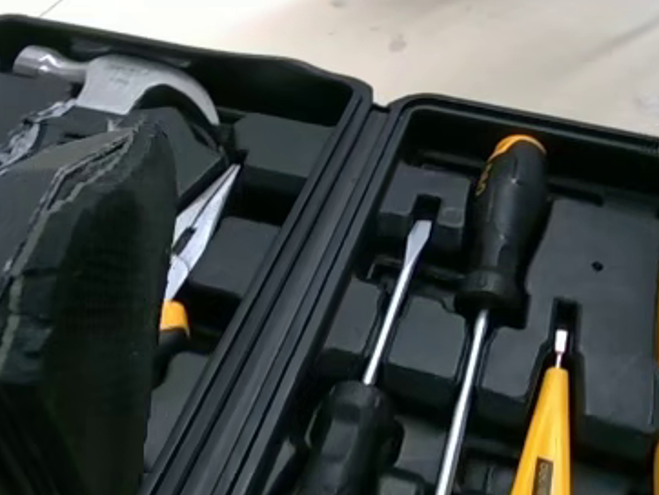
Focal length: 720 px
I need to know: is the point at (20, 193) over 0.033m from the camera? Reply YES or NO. YES.
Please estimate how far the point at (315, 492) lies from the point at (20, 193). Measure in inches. 4.9in.
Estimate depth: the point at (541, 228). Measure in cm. 23.3cm.
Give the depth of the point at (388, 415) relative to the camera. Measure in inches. 7.5in.
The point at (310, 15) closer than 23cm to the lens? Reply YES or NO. NO.
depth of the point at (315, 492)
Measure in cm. 17.2cm.
